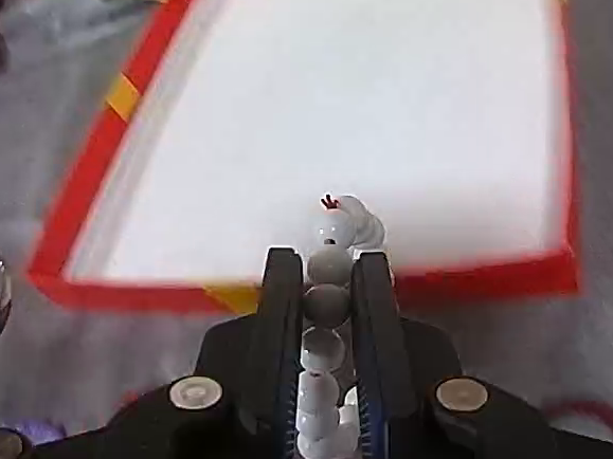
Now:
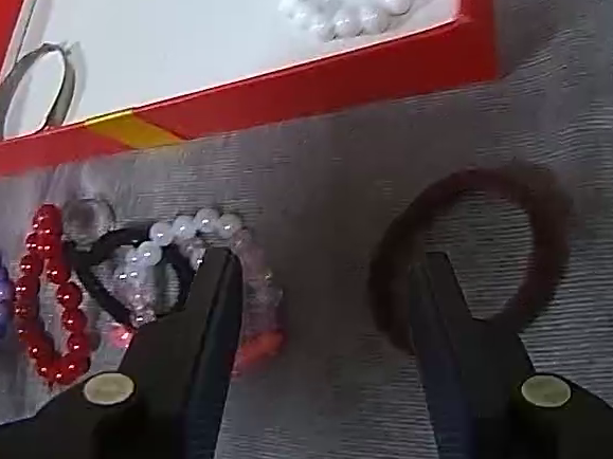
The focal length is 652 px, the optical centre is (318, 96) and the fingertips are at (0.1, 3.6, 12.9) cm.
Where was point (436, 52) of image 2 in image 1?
[528, 278]
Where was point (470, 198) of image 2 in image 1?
[563, 416]
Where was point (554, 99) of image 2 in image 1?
out of view
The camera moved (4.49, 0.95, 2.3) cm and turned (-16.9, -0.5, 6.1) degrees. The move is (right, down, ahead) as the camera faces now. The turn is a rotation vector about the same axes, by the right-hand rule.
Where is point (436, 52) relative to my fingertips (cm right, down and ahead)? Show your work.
Match in image 1: (528, 278)
Lens distortion: too large to triangulate
Estimated depth ≈ 17.5 cm
Right of the camera = (x − centre x) × depth / focal length = (436 − 318) × 17.5 / 652 = 3.2 cm
Down from the camera = (y − centre y) × depth / focal length = (52 − 96) × 17.5 / 652 = -1.2 cm
Offset = (right, down, depth) − fingertips = (3.2, -1.2, 17.5) − (0.1, 3.6, 12.9) = (3.1, -4.8, 4.6) cm
Between the fingers? no
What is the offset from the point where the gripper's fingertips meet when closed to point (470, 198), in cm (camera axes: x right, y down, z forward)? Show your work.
Match in image 1: (563, 416)
Lens distortion: too large to triangulate
Estimated depth ≈ 17.2 cm
Right of the camera = (x − centre x) × depth / focal length = (470 − 318) × 17.2 / 652 = 4.0 cm
Down from the camera = (y − centre y) × depth / focal length = (198 − 96) × 17.2 / 652 = 2.7 cm
Offset = (right, down, depth) − fingertips = (4.0, 2.7, 17.2) − (0.1, 3.6, 12.9) = (3.9, -0.9, 4.3) cm
Between the fingers? no
